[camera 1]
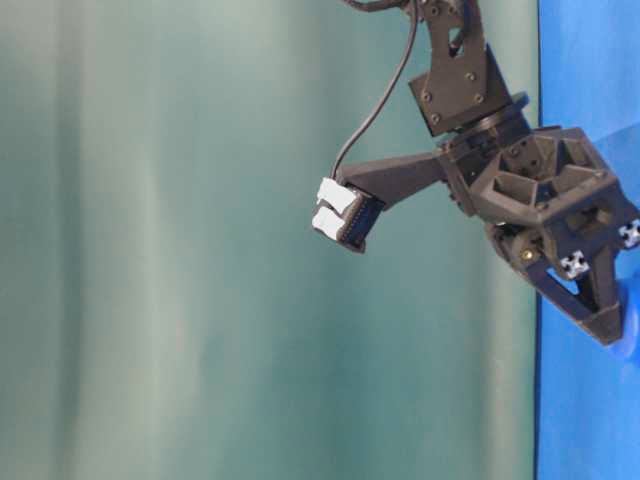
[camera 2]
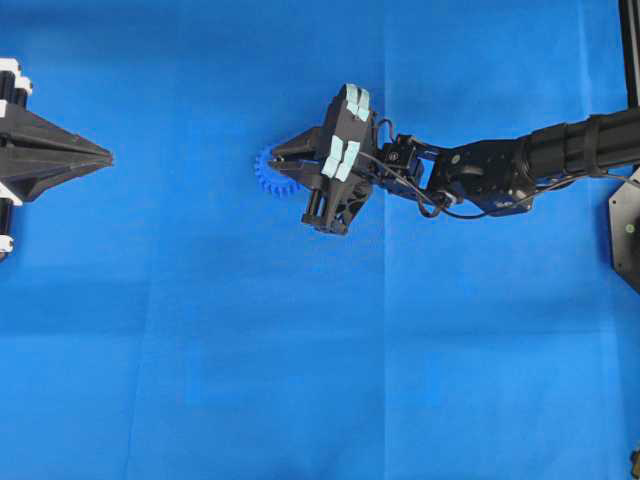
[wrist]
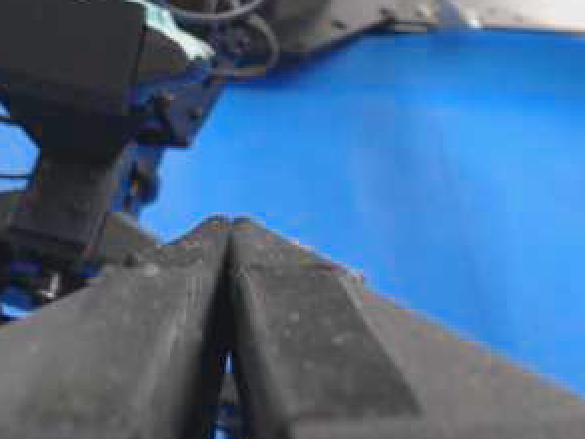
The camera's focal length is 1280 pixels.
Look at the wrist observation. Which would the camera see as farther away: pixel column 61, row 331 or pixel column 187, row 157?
pixel column 187, row 157
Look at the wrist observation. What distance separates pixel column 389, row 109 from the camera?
71.7 centimetres
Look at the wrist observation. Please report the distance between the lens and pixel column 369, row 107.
71.7 centimetres
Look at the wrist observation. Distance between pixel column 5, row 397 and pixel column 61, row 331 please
1.3 centimetres
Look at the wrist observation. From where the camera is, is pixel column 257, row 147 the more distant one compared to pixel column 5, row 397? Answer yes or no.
yes
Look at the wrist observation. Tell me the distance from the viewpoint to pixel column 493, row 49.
77.1 centimetres
